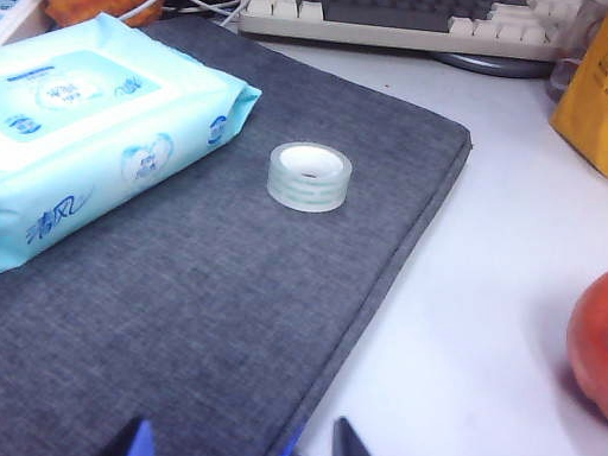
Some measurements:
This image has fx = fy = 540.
Between the spot at pixel (434, 141) and the spot at pixel (215, 175), the nearer to the camera turns out to be the spot at pixel (215, 175).
Looking through the camera, the spot at pixel (435, 426) is about 9.2 inches away.
The estimated depth of the spot at pixel (141, 8) from the camera is 16.4 inches.
Looking at the spot at pixel (122, 324) and the spot at pixel (214, 12), what sits nearer the lens is the spot at pixel (122, 324).
